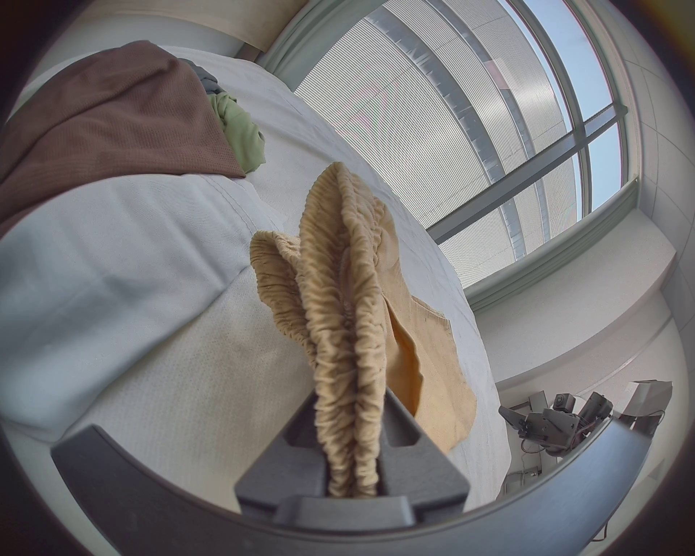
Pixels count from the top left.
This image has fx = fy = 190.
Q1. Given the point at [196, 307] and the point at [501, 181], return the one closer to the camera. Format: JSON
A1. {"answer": "point at [196, 307]"}

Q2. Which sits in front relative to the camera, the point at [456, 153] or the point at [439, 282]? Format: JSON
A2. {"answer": "point at [439, 282]"}

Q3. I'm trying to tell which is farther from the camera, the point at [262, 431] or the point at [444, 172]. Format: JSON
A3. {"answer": "point at [444, 172]"}

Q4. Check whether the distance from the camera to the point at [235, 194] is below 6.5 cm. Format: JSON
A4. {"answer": false}

